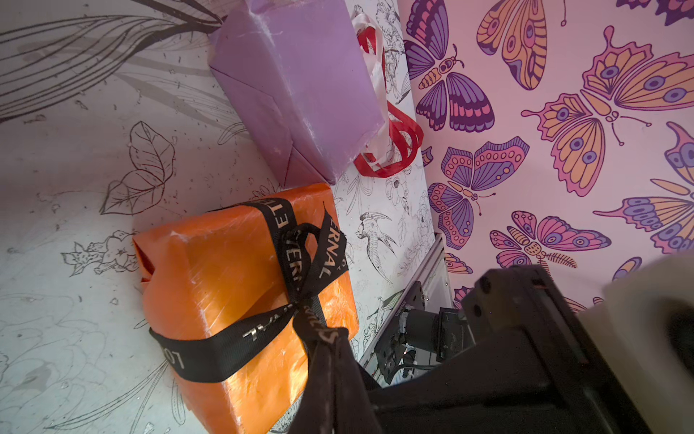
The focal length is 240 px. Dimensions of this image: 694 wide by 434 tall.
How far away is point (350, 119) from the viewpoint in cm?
24.2

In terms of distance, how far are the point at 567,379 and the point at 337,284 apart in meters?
0.151

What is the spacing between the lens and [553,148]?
0.492 metres

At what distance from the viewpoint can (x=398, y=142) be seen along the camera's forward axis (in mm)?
483

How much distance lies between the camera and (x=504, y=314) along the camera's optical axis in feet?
0.363

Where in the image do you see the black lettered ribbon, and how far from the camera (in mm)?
(301, 263), 173 mm

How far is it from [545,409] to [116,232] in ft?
0.789

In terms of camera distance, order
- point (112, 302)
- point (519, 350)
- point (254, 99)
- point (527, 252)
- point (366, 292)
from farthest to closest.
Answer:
point (527, 252) > point (366, 292) > point (254, 99) > point (112, 302) > point (519, 350)

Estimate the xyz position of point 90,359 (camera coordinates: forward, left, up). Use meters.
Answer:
(0.152, 0.153, -0.086)

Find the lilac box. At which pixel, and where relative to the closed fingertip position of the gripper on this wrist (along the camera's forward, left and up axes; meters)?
(301, 87), offset (0.100, 0.027, 0.145)

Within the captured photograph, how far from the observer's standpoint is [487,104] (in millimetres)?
535

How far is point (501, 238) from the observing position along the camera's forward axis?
1.969ft

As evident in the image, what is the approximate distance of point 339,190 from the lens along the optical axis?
352 mm

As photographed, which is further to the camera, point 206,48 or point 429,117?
point 429,117

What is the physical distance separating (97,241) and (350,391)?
18.4 centimetres

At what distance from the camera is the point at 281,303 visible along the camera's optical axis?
0.539ft

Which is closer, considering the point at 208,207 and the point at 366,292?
the point at 208,207

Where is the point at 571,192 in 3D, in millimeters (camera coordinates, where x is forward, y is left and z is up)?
(498, -485, 39)

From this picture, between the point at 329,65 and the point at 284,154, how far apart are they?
86 millimetres

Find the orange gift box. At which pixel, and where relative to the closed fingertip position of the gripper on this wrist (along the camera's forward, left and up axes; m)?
(225,282), offset (0.043, 0.062, 0.014)
